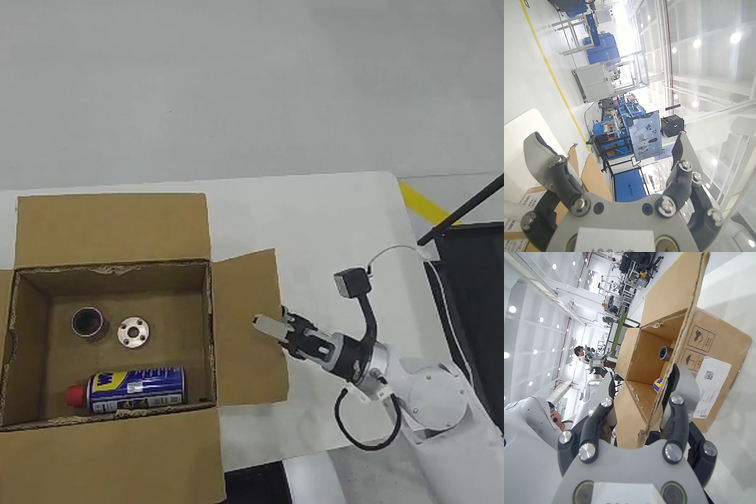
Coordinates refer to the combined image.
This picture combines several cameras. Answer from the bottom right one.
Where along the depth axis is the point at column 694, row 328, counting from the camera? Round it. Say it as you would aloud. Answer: Seventeen centimetres
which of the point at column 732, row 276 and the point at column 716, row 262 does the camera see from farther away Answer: The point at column 716, row 262
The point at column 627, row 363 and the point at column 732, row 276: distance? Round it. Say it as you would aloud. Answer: Forty-four centimetres
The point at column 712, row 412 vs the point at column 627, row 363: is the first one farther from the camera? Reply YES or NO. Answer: NO
